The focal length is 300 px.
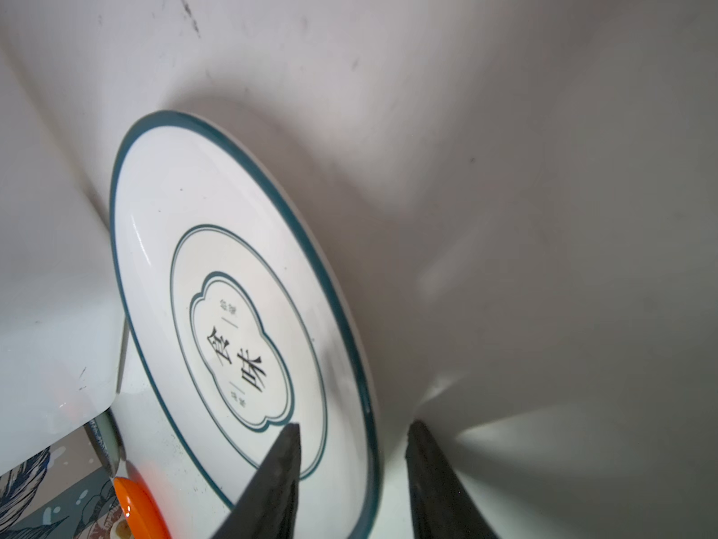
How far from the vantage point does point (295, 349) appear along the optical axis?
0.112m

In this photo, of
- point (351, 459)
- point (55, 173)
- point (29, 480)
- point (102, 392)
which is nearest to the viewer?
point (351, 459)

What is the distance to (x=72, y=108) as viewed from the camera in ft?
0.639

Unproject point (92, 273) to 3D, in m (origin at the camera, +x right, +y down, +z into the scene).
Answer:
(-0.172, 0.002, 0.192)

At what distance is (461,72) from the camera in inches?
2.37

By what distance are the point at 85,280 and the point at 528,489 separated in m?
0.247

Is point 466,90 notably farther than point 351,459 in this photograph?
No

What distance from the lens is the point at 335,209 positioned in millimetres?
88

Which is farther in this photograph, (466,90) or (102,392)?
(102,392)

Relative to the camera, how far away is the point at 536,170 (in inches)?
2.26

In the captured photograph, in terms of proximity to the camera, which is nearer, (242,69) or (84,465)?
(242,69)

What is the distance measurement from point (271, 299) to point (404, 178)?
0.066 meters

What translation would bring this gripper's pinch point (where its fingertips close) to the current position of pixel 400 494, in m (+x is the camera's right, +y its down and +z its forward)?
(0.017, 0.025, 0.013)

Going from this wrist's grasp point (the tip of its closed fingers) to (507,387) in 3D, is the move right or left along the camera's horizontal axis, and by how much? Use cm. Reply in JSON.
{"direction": "right", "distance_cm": 3.8}

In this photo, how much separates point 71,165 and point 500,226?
0.289m

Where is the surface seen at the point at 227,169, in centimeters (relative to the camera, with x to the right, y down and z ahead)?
(-4.1, -2.9, 9.4)

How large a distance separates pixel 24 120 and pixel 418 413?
12.40 inches

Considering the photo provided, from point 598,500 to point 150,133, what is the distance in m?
0.165

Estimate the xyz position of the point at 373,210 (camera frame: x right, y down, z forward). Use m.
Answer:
(0.004, -0.015, 0.081)

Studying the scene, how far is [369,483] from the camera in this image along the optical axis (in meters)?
0.102

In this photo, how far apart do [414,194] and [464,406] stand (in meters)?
0.054

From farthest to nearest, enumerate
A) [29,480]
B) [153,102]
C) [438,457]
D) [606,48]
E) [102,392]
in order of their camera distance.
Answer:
[29,480]
[102,392]
[153,102]
[438,457]
[606,48]

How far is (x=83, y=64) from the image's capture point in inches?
6.29

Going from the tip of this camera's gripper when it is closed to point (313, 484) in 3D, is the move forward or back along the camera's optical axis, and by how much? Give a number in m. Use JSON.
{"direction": "forward", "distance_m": 0.034}

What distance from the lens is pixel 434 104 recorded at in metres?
0.065

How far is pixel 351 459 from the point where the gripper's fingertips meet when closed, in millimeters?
17

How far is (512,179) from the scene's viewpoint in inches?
2.38
